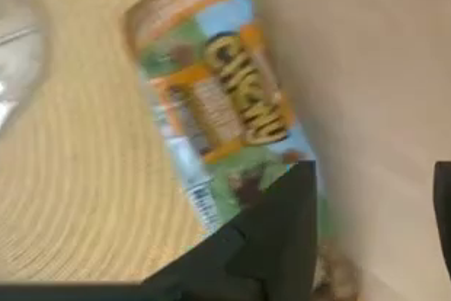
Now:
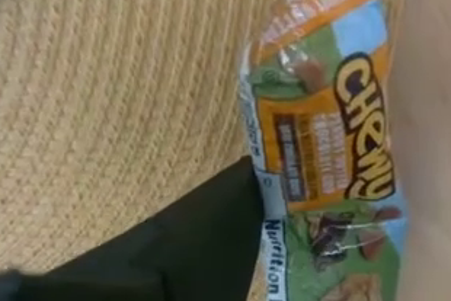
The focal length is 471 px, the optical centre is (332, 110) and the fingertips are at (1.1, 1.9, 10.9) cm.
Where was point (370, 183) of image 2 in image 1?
[261, 129]
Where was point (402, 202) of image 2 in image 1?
[306, 143]
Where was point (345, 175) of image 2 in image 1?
[236, 125]
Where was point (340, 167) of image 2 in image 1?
[230, 120]
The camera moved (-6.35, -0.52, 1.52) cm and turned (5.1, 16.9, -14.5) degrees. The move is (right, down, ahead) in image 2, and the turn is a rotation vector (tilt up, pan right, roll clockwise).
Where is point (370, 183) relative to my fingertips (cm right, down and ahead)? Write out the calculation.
Match in image 1: (261, 129)
Lens distortion: small
Without the rotation = (261, 129) rotated by (-5.1, -16.9, 14.5) degrees = (100, 136)
Disparity in x = 100 - 370 = -270 px
Pixels from centre = 100 - 332 = -232 px
Depth = (focal length * move right - pixels from centre * move ahead) / disparity = (471 * (-6.35) - (-232) * 1.52) / (-270) = (-2990.85 - (-352.64)) / (-270) = -2638.21 / (-270) = 9.8 cm
Right of the camera = (x - centre x) * depth / focal length = (370 - 332) * 9.8 / 471 = 0.8 cm
Down from the camera = (y - centre y) * depth / focal length = (183 - 110) * 9.8 / 471 = 1.5 cm
From the fingertips = (right, down, depth) - fingertips = (0.8, 1.5, 9.8) - (1.1, 1.9, 10.9) = (-0.3, -0.4, -1.1) cm
Is that point where the fingertips would close? yes
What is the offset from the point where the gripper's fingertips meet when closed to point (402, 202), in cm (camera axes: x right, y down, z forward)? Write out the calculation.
Match in image 1: (306, 143)
Lens distortion: small
Without the rotation = (306, 143) rotated by (-5.1, -16.9, 14.5) degrees = (147, 162)
Disparity in x = 147 - 402 = -255 px
Pixels from centre = 147 - 332 = -185 px
Depth = (focal length * move right - pixels from centre * move ahead) / disparity = (471 * (-6.35) - (-185) * 1.52) / (-255) = (-2990.85 - (-281.2)) / (-255) = -2709.65 / (-255) = 10.6 cm
Right of the camera = (x - centre x) * depth / focal length = (402 - 332) * 10.6 / 471 = 1.6 cm
Down from the camera = (y - centre y) * depth / focal length = (202 - 110) * 10.6 / 471 = 2.1 cm
From the fingertips = (right, down, depth) - fingertips = (1.6, 2.1, 10.6) - (1.1, 1.9, 10.9) = (0.5, 0.2, -0.3) cm
Is that point where the fingertips would close? yes
